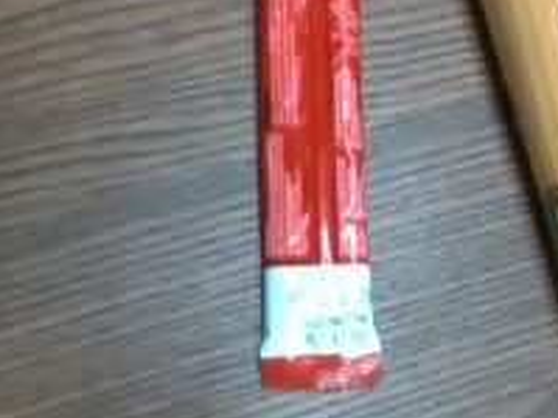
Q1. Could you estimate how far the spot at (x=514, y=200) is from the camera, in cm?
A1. 26.8 centimeters

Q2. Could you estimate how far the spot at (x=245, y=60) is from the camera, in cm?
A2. 27.1 centimeters

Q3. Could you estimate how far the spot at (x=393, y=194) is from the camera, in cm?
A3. 26.5 centimeters

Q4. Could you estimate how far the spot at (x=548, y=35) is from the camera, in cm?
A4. 25.5 centimeters

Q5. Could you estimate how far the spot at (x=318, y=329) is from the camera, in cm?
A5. 24.8 centimeters

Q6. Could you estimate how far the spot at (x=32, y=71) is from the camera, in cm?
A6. 26.6 centimeters

